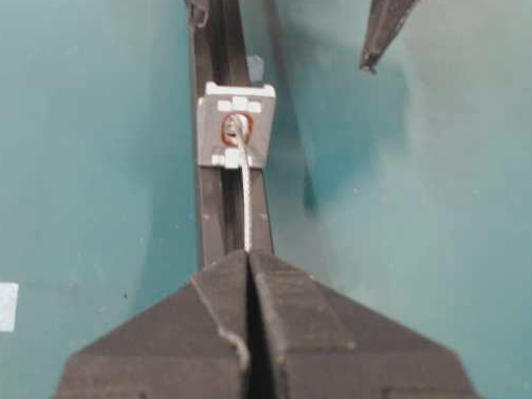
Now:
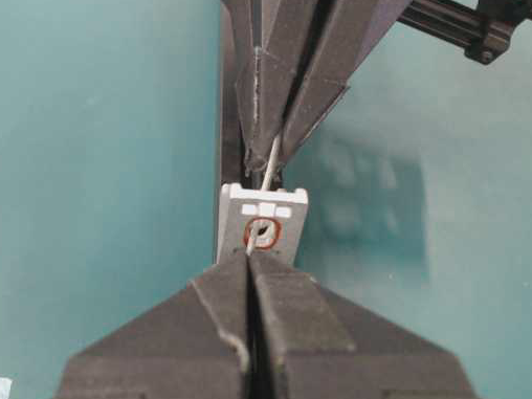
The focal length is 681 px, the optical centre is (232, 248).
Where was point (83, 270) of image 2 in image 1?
[75, 192]
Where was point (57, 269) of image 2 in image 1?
[50, 192]
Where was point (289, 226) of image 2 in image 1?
[260, 121]
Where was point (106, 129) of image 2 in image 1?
[86, 73]
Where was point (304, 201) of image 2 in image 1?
[272, 95]
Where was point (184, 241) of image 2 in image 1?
[166, 165]
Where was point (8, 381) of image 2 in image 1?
[15, 286]
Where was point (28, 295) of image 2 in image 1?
[26, 215]
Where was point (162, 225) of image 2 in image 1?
[144, 152]
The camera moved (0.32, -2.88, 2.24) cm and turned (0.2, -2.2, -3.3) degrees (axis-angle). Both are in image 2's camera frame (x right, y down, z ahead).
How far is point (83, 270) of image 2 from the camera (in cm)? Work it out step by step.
Match in image 1: (75, 192)
Lens distortion: small
Without the rotation = (75, 192) rotated by (-0.2, 2.2, 3.3) degrees = (106, 187)
Disparity in y = 187 - 270 = -83 px
Pixels from centre = 187 - 248 = -61 px
Depth = (focal length * move down - pixels from centre * move ahead) / disparity = (681 * (-2.88) - (-61) * 2.24) / (-83) = (-1961.28 - (-136.64)) / (-83) = -1824.64 / (-83) = 22.0 cm
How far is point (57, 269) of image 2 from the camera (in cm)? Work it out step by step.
Match in image 1: (50, 192)
Lens distortion: small
Without the rotation = (50, 192) rotated by (-0.2, 2.2, 3.3) degrees = (81, 185)
Disparity in y = 185 - 269 = -84 px
Pixels from centre = 185 - 248 = -63 px
Depth = (focal length * move down - pixels from centre * move ahead) / disparity = (681 * (-2.88) - (-63) * 2.24) / (-84) = (-1961.28 - (-141.12)) / (-84) = -1820.16 / (-84) = 21.7 cm
